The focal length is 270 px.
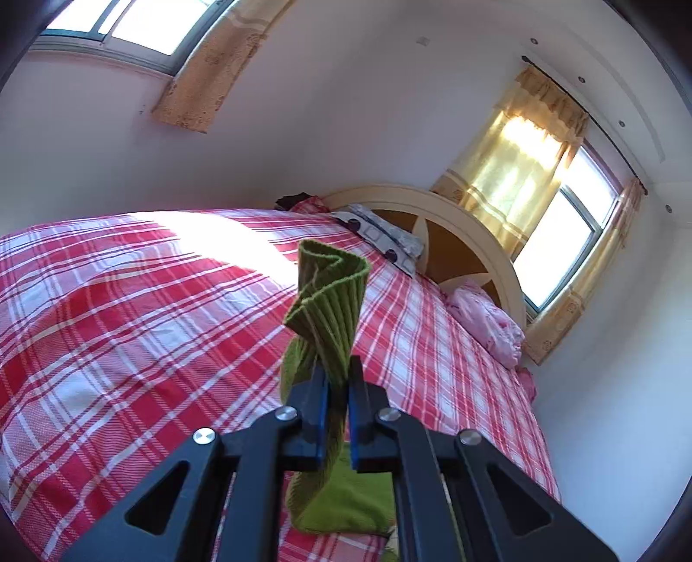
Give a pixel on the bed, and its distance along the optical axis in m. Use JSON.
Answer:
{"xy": [130, 329], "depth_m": 0.248}

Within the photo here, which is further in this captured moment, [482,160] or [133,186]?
[482,160]

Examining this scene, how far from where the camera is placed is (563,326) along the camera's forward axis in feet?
4.558

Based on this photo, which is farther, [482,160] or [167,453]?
[482,160]

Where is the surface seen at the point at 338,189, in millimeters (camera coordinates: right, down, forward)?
(6, -762, 1803)

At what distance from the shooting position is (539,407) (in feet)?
5.503

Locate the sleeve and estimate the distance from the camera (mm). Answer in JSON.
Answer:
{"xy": [331, 298], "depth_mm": 98}

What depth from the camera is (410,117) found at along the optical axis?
5.008 ft

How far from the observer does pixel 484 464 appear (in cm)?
4.9

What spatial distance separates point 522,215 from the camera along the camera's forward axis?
1446 millimetres

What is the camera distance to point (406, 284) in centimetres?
123.9

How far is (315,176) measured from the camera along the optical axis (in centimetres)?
181.9

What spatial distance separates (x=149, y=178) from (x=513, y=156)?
7.218 ft

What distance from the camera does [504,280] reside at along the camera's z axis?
1.549 meters

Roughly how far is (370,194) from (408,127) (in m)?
0.591

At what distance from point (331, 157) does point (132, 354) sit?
6.156 feet

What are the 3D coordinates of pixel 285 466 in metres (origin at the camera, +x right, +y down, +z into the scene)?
(-0.015, 0.048, 0.061)

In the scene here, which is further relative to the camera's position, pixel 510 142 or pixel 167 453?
pixel 510 142

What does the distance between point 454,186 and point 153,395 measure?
1.843m
